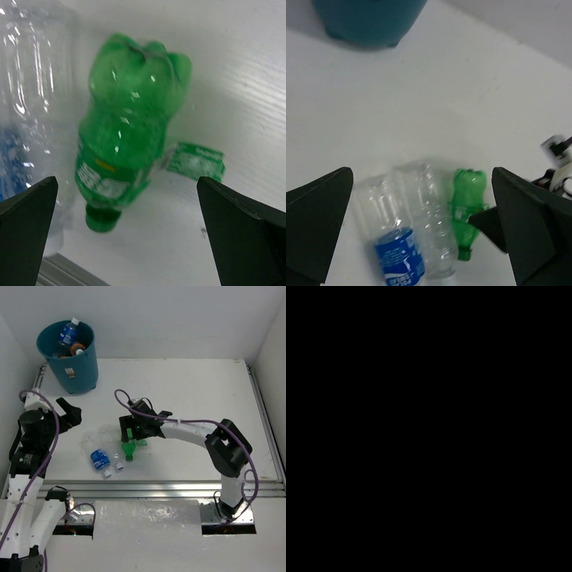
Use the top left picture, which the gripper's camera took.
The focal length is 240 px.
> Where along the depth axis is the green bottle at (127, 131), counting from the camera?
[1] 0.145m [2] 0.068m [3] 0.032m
1
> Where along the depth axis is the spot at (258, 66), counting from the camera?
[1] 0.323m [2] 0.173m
2
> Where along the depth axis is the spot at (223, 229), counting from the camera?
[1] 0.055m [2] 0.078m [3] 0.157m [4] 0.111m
4
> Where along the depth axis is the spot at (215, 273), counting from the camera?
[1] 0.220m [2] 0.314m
1
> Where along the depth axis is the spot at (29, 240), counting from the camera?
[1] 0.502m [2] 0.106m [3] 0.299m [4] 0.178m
2
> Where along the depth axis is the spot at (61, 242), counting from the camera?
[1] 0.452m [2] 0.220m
2
